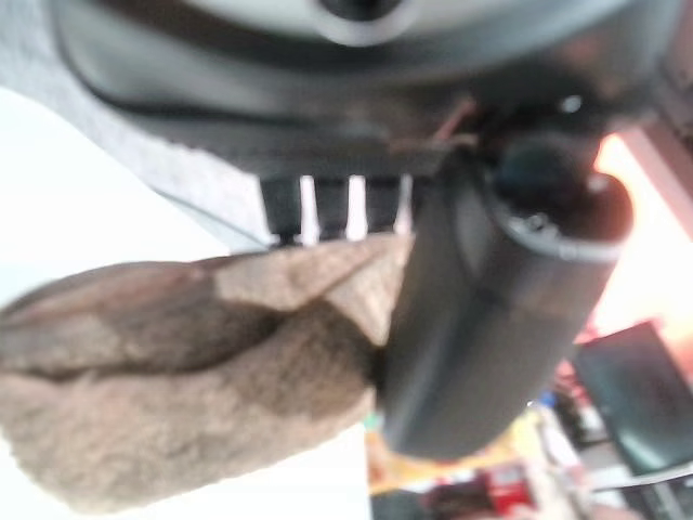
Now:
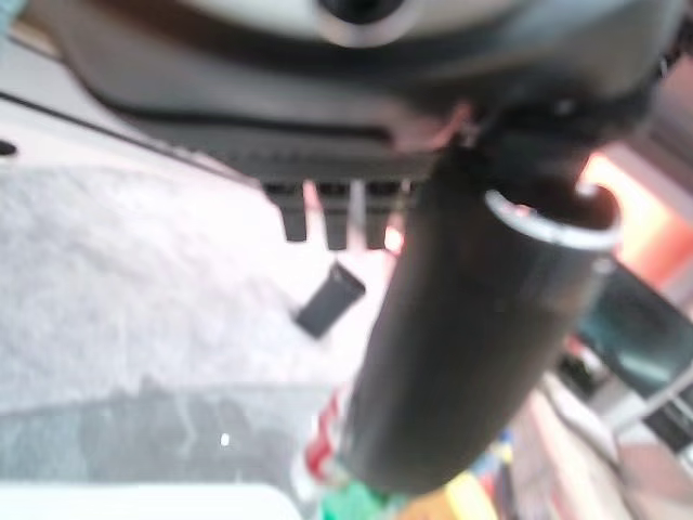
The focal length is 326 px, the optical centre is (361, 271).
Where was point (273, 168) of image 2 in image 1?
on the gripper
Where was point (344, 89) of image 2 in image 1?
on the gripper
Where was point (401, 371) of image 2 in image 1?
on the gripper
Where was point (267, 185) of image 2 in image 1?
on the gripper
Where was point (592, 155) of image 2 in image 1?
on the gripper
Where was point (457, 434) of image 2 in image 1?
on the gripper
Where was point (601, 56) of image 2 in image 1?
on the gripper
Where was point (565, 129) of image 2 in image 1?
on the gripper
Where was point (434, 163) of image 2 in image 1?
on the gripper
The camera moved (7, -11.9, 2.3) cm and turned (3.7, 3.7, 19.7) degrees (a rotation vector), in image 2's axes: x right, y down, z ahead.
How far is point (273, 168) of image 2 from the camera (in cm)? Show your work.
Same point in image 1: it moves with the camera, so can't triangulate
Depth by eye ≈ 6.6 cm
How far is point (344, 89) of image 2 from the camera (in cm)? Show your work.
Same point in image 1: it moves with the camera, so can't triangulate
Depth by eye ≈ 4.6 cm
